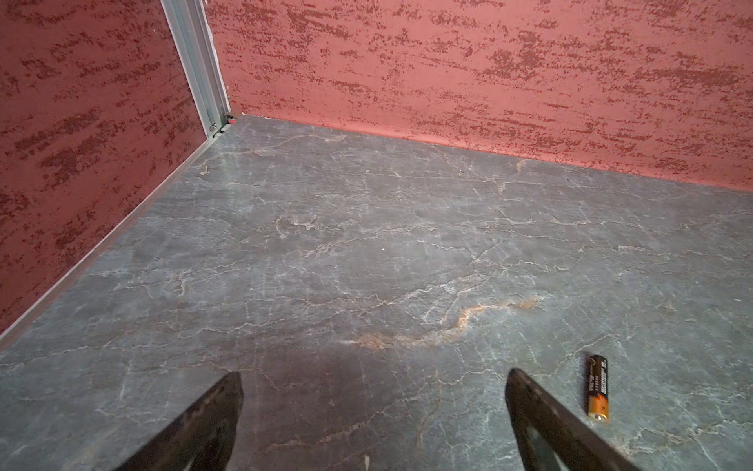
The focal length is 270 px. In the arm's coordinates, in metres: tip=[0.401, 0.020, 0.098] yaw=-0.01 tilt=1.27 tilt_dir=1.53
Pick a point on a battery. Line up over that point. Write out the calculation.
Battery: pixel (597, 362)
Where the gripper would land: (356, 443)
Error right in the picture: about 0.175 m
Error up in the picture: about 0.045 m
Picture right, in the arm's axes = (cos(yaw), sin(yaw)) = (cos(-0.01), sin(-0.01)) = (1.000, -0.010)
Picture up, in the arm's axes = (-sin(yaw), cos(yaw)) = (0.010, 1.000)
Move = error right * picture right + error up * picture up = 0.175 * (1.000, -0.010) + 0.045 * (0.010, 1.000) = (0.175, 0.043) m
Target = tip + move = (0.401, 0.020) + (0.175, 0.043) = (0.576, 0.063) m
Length of the move = sqrt(0.175^2 + 0.043^2) = 0.180 m
Lined up to begin with (within 0.02 m)? 0.180 >= 0.02, so no
